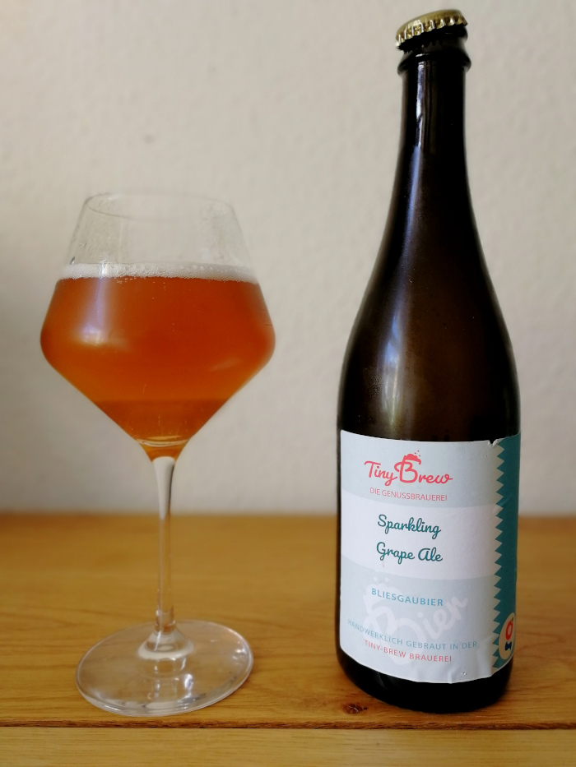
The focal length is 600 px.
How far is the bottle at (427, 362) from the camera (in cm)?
28.3
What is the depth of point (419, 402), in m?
0.24
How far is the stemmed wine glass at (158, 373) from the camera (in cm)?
28.1
